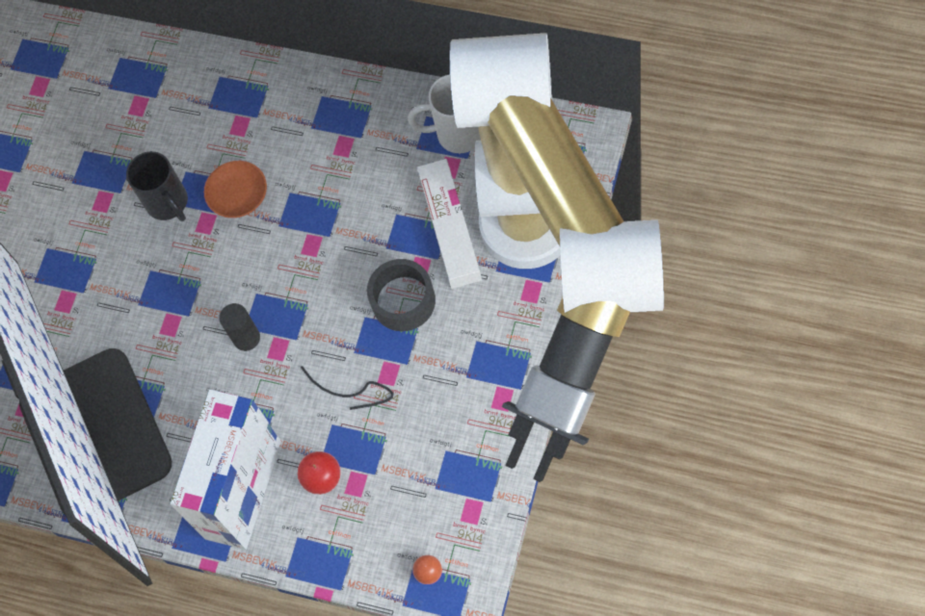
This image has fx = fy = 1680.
How far off is the box seen at [449, 223] from the cylinder seen at [239, 326]?
A: 0.19 m B: 0.34 m
B
What's the range from the camera to pixel [689, 106]?
A: 3.33 m B: 2.17 m
A
I want to know how far the ball seen at [427, 569] is from pixel [52, 399].
A: 0.39 m B: 0.54 m C: 0.27 m
B
What's the range from the camera to the cylinder seen at [239, 326]?
A: 2.36 m B: 4.97 m C: 3.42 m D: 7.21 m
A
How much depth separates the ball seen at [427, 569] from pixel [637, 323]?
A: 3.18 m B: 5.92 m C: 1.71 m D: 0.92 m
D
